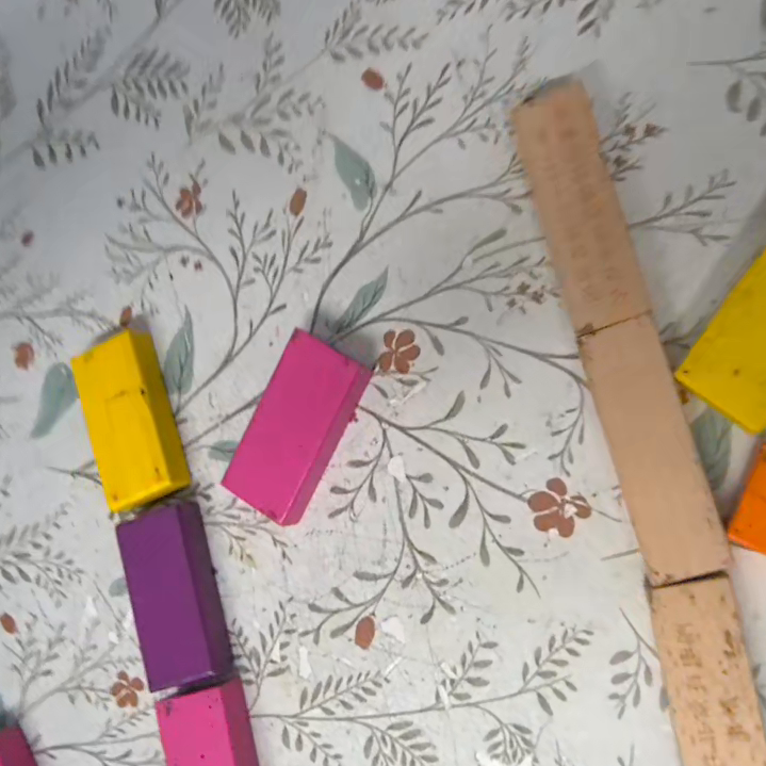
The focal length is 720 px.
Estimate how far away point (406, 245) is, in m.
0.263
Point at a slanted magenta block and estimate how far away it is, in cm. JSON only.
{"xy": [320, 381], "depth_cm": 25.3}
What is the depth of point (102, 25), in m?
0.307
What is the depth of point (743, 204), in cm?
23.0
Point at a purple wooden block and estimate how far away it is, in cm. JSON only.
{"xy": [170, 581], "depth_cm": 26.6}
